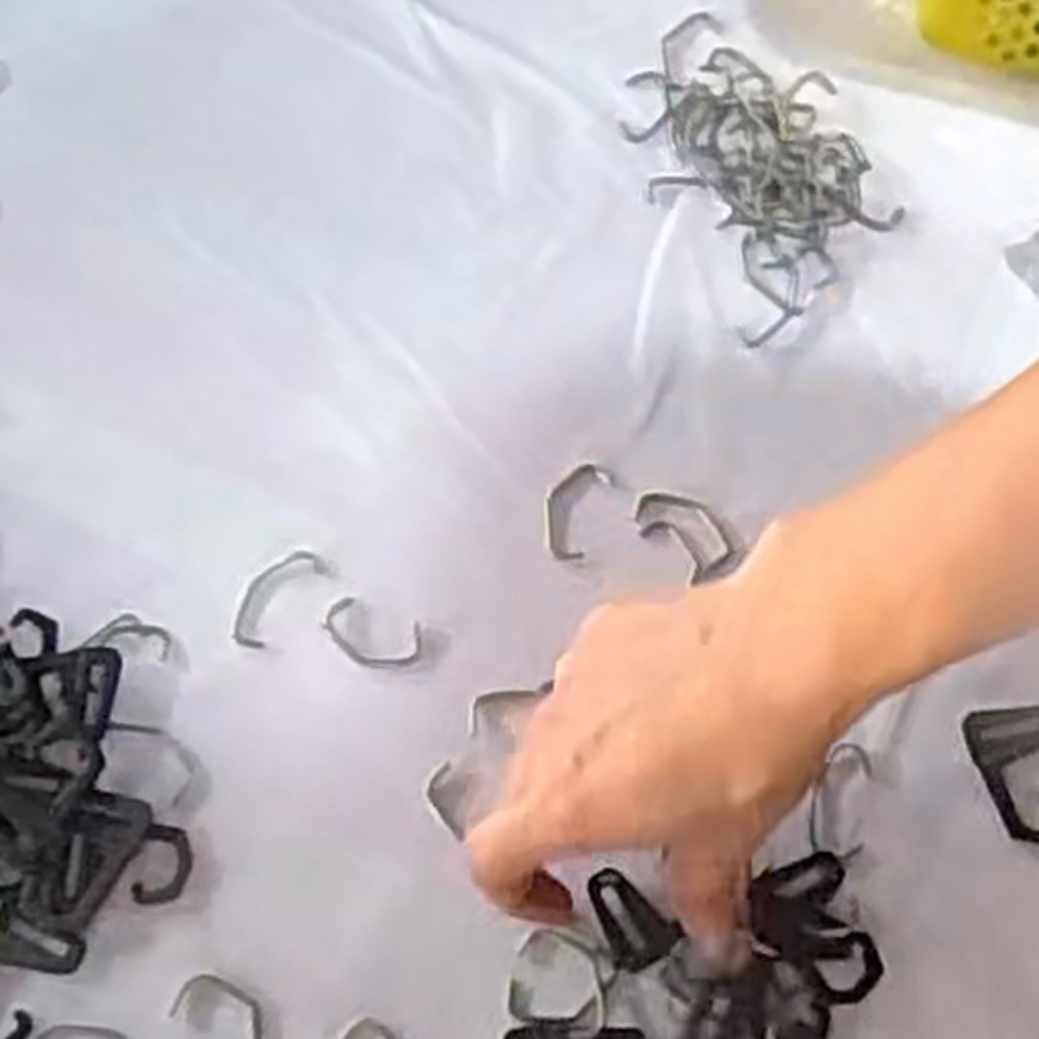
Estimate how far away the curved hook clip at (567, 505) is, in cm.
49.3
